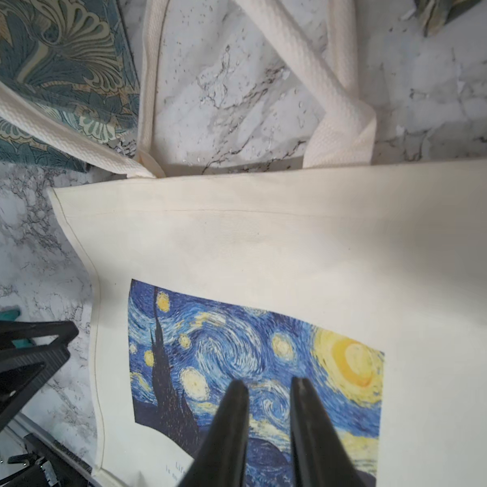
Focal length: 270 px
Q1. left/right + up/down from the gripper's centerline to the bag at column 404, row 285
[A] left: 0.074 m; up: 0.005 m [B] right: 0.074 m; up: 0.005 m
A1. B

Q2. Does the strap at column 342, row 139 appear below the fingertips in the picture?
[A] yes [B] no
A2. B

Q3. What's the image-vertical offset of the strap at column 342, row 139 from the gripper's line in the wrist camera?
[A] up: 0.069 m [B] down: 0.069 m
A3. A

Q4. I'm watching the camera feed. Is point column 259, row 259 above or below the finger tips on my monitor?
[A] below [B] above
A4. B

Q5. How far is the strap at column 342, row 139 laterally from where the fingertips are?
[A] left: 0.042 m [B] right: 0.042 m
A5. B

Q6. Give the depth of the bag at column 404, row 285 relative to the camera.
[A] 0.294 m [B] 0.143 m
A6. B

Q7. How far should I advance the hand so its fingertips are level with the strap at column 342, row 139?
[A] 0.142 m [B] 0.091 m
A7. B

